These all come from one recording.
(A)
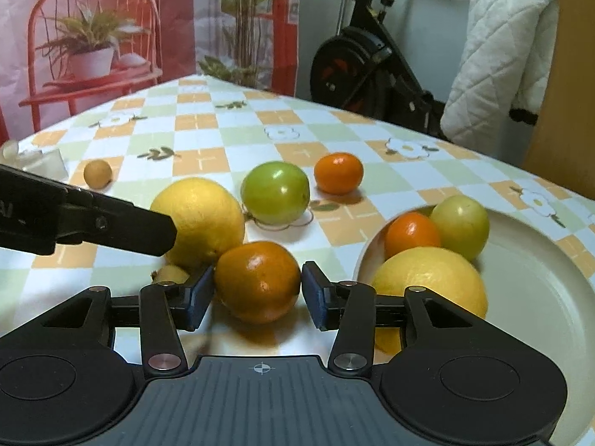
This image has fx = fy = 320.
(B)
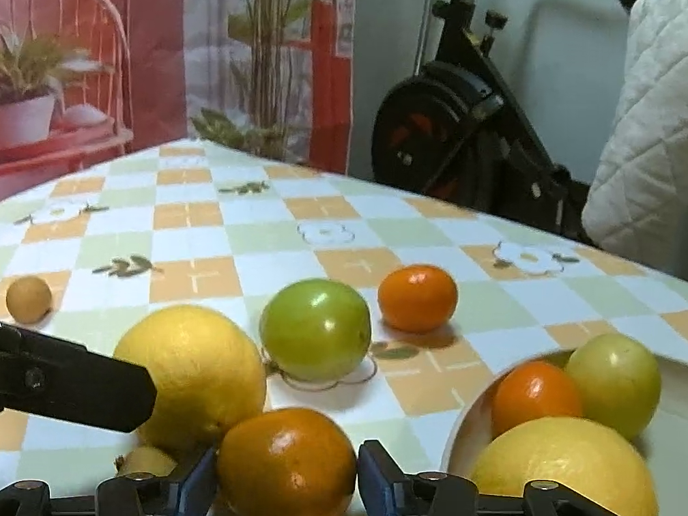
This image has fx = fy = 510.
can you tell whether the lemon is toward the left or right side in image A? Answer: Left.
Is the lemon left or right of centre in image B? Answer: Left.
